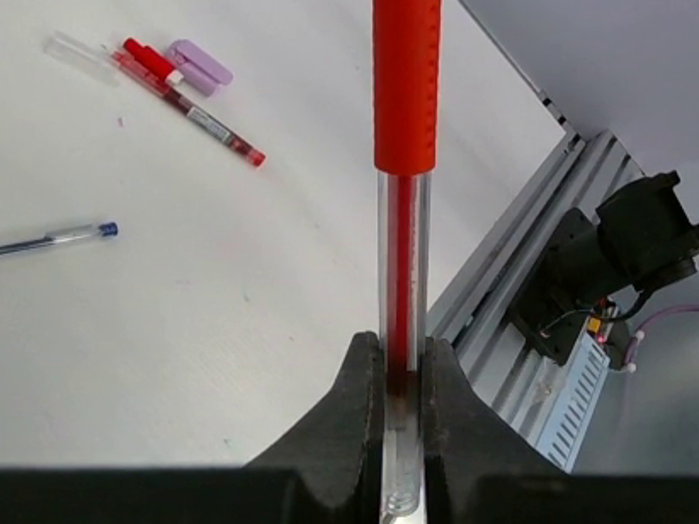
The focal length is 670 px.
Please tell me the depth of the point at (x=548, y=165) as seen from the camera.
Maybe 71.4 cm.
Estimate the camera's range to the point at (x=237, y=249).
Its depth is about 43.2 cm.
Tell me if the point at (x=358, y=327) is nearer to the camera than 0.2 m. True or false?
false
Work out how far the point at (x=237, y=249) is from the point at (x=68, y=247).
Approximately 9.9 cm.
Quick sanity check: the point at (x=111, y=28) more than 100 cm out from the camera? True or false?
false
